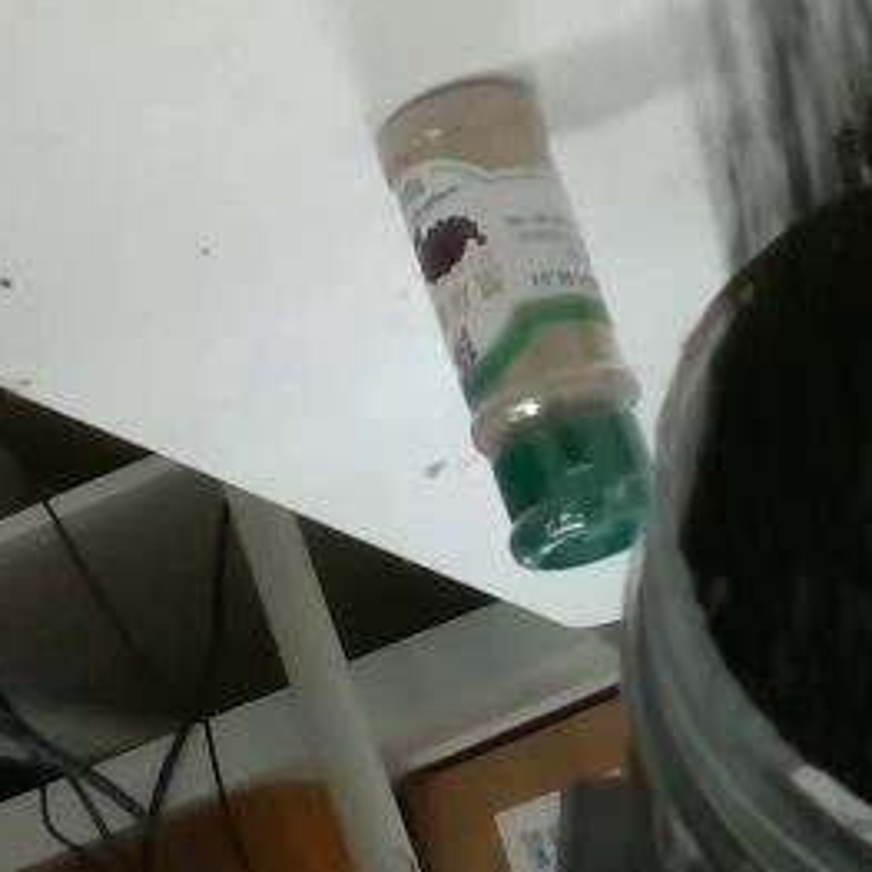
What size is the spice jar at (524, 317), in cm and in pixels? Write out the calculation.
Actual size ≈ 10.7 cm
Edges: (447, 86), (603, 554)
Size in pixels = √((603 − 447)² + (554 − 86)²) = 493 px
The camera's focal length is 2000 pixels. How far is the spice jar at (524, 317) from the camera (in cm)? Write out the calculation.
Depth = focal length × actual size ÷ size in pixels = 2000 × 10.7 ÷ 493 = 43.4 cm
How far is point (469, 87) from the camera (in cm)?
43.6
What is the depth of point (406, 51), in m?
0.42
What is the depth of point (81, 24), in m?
0.38
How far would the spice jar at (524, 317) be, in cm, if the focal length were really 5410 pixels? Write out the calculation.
Depth = focal length × actual size ÷ size in pixels = 5410 × 10.7 ÷ 493 = 117.4 cm
